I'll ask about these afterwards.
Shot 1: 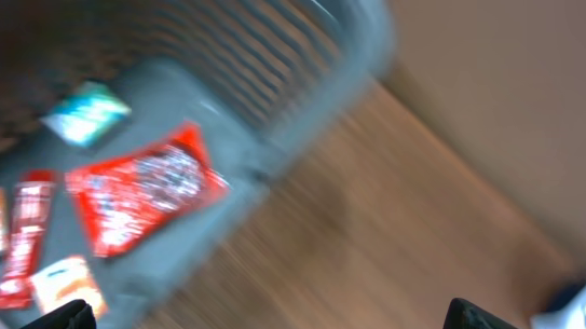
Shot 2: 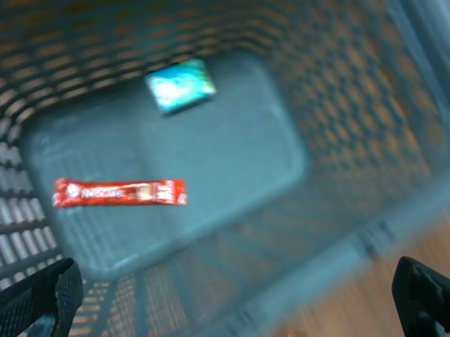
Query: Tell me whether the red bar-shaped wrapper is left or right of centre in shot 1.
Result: left
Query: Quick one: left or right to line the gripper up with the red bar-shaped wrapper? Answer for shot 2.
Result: left
